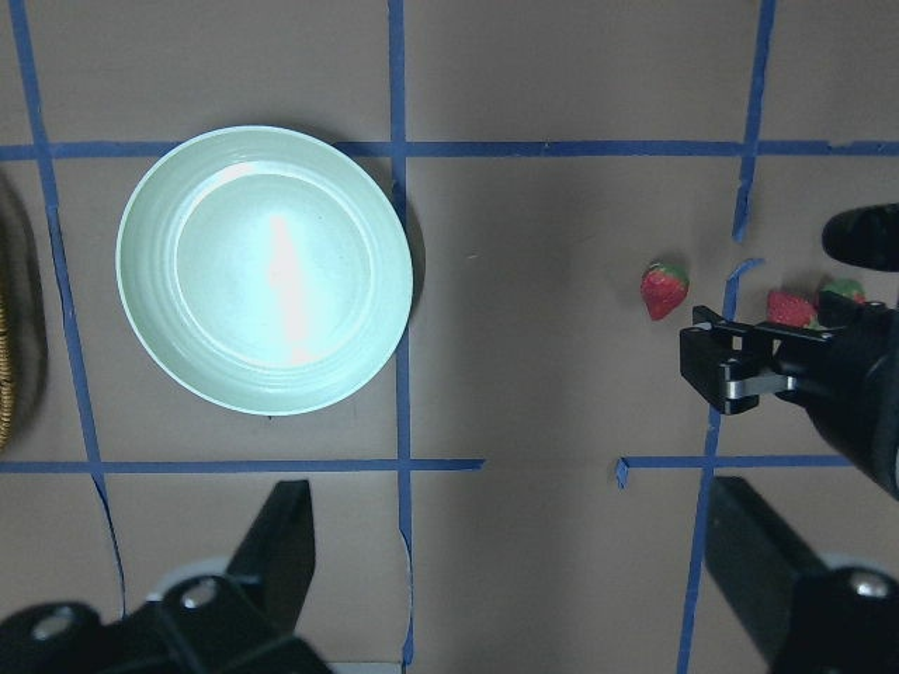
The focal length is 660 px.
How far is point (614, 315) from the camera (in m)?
0.479
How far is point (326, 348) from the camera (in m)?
0.474
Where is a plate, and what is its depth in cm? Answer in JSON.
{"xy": [263, 266], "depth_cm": 45.8}
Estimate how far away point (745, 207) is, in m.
0.458
